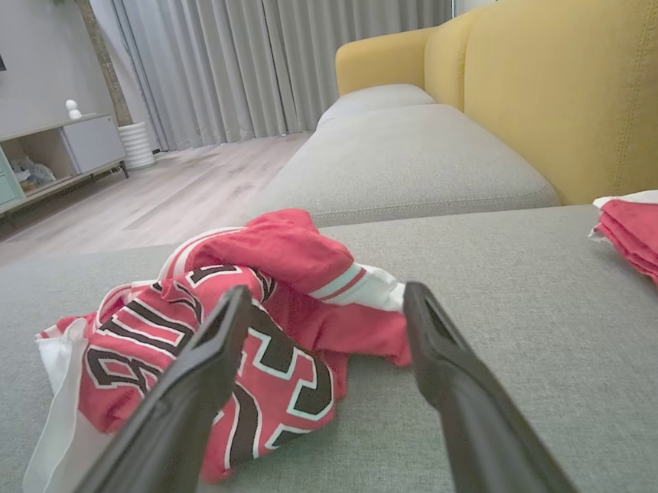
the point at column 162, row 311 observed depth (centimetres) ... 21.4
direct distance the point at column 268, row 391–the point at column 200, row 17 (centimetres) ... 404.5
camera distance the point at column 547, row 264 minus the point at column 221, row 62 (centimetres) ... -324.4
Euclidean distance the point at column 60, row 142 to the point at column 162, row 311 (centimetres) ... 284.9
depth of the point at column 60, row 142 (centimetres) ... 242.1
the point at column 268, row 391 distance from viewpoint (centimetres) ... 17.9
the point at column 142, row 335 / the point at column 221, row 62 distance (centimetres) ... 390.2
